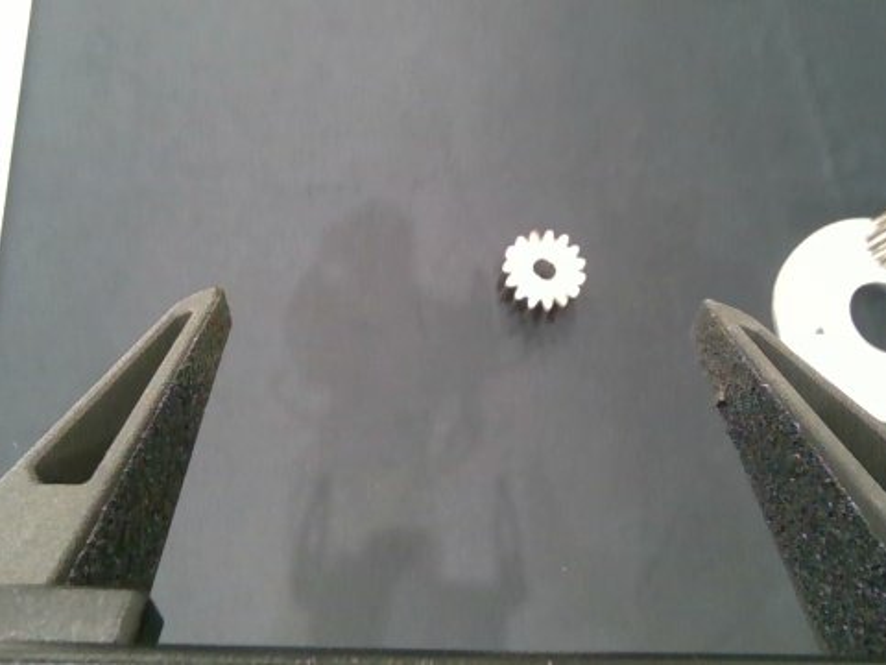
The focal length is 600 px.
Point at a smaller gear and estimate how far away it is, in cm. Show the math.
Position in the image: (545, 265)
Edge pixels: (503, 266), (583, 274)
Apparent size = √((583 - 503)² + (274 - 266)²) = 80 px
Actual size ≈ 5.0 cm
Distance from the camera = focal length × actual size / apparent size = 600 × 5.0 / 80 = 37.5 cm
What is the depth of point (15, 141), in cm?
42.1
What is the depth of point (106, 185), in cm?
41.3
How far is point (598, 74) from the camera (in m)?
0.447
